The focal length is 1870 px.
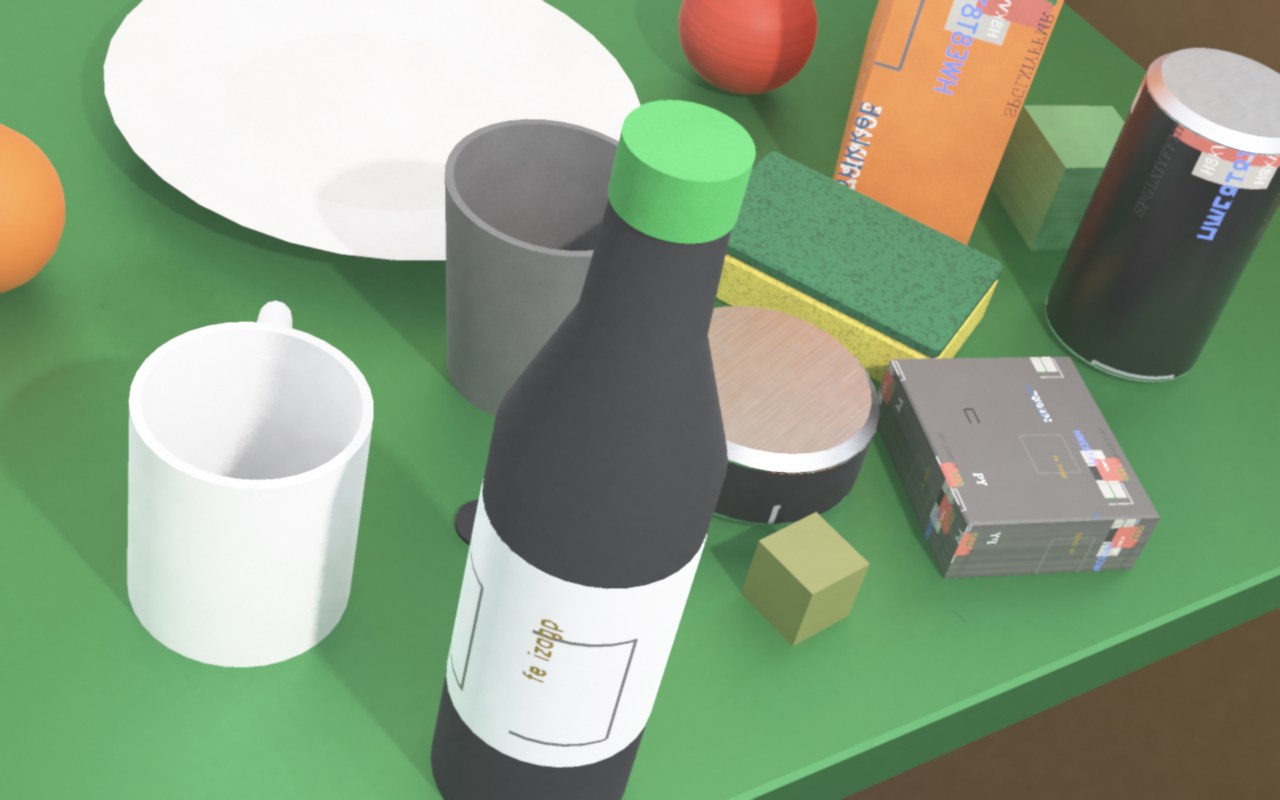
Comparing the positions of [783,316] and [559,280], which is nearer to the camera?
[559,280]

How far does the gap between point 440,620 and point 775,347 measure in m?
0.163

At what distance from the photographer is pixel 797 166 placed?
771 millimetres

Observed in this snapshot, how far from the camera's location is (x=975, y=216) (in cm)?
78.0

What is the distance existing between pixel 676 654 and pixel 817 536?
0.202ft

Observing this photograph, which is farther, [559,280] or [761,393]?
[761,393]

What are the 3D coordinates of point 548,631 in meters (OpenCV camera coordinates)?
(-0.023, 0.059, 0.478)

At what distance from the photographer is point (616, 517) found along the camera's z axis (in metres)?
0.449

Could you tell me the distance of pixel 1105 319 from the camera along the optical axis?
2.422ft

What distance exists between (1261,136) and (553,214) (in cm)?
25.8

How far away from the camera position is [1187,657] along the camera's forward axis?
1240mm

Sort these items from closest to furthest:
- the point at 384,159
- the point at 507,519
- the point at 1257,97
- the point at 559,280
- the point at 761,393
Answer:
1. the point at 507,519
2. the point at 559,280
3. the point at 761,393
4. the point at 1257,97
5. the point at 384,159

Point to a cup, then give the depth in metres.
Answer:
(504, 273), 0.616 metres

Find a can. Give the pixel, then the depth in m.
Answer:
[787, 415], 0.648 m

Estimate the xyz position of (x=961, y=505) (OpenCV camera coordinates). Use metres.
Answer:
(0.110, 0.036, 0.641)

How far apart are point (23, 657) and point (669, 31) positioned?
459mm

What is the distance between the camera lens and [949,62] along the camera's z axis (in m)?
0.737

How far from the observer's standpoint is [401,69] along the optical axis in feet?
2.662

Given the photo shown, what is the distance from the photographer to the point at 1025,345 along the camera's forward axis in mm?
761
